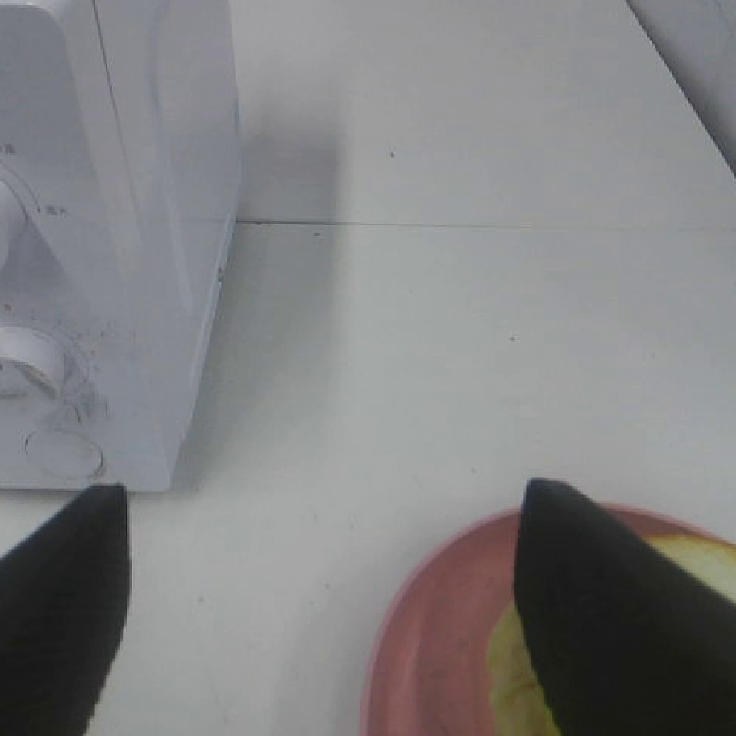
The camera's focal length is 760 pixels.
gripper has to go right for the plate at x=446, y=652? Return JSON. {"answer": true}
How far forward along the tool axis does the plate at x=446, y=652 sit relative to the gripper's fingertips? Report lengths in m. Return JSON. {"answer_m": 0.162}
